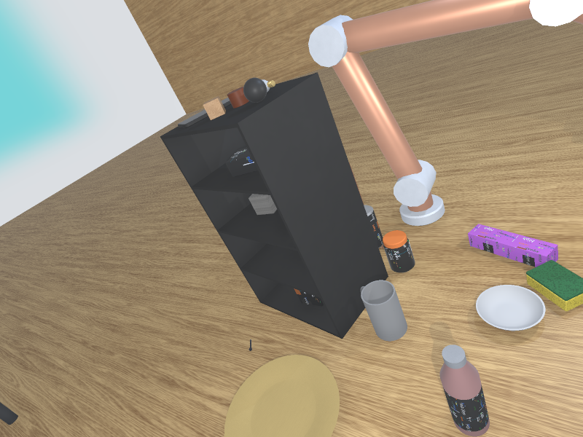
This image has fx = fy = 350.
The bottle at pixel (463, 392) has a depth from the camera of 49.8 cm.
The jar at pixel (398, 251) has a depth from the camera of 86.5 cm.
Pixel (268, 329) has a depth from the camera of 92.6 cm.
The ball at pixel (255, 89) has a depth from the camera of 62.2 cm.
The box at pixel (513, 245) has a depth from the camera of 78.3 cm.
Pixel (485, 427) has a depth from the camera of 54.7 cm.
